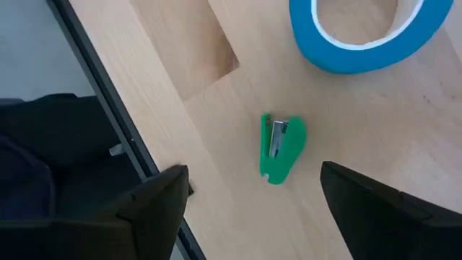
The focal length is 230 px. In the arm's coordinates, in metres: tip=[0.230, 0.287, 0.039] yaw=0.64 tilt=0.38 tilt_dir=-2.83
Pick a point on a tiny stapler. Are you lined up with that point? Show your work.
Tiny stapler: at (281, 147)
Spot straight below the gripper: (267, 153)
Gap right in the picture ≈ 0.007 m
Gap up in the picture ≈ 0.005 m
Picture right, in the arm's axes = (cos(yaw), sin(yaw)) = (cos(0.64), sin(0.64)) = (0.802, 0.597)
Picture up, in the arm's axes = (-sin(yaw), cos(yaw)) = (-0.597, 0.802)
Move = gap right × picture right + gap up × picture up = 0.007 × (0.802, 0.597) + 0.005 × (-0.597, 0.802) = (0.003, 0.008) m
Goal = tip + move = (0.230, 0.287) + (0.003, 0.008) = (0.233, 0.295) m
Distance to move = √(0.003² + 0.008²) = 0.009 m
Lined up (within 0.02 m)? 0.009 < 0.02, so yes
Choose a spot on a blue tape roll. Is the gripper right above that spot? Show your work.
Blue tape roll: at (361, 36)
Spot straight below the gripper: (267, 153)
Gap right in the picture ≈ 0.042 m
Gap up in the picture ≈ 0.063 m
Picture right, in the arm's axes = (cos(yaw), sin(yaw)) = (cos(0.64), sin(0.64)) = (0.802, 0.597)
Picture up, in the arm's axes = (-sin(yaw), cos(yaw)) = (-0.597, 0.802)
Move = gap right × picture right + gap up × picture up = 0.042 × (0.802, 0.597) + 0.063 × (-0.597, 0.802) = (-0.004, 0.076) m
Goal = tip + move = (0.230, 0.287) + (-0.004, 0.076) = (0.226, 0.363) m
Distance to move = √((-0.004)² + 0.076²) = 0.076 m
Lined up (within 0.02 m)? 0.076 ≥ 0.02, so no
